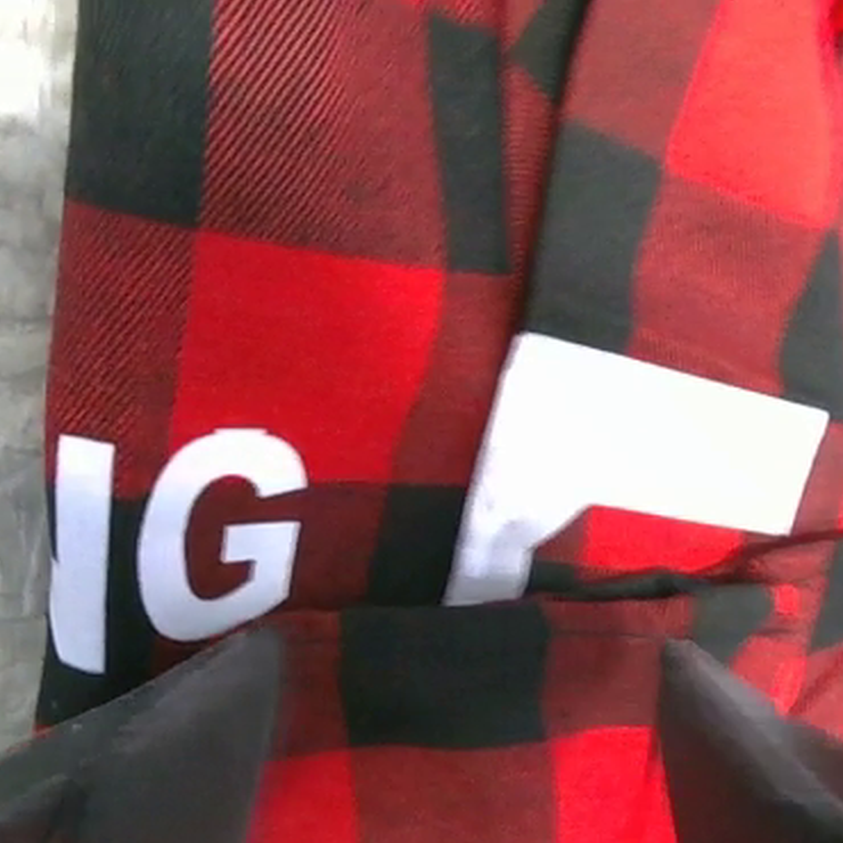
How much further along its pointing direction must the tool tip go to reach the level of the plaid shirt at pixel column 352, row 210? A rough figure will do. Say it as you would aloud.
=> Thirty-six millimetres.
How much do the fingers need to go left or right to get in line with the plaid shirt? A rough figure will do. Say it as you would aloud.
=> Left by fifteen millimetres.
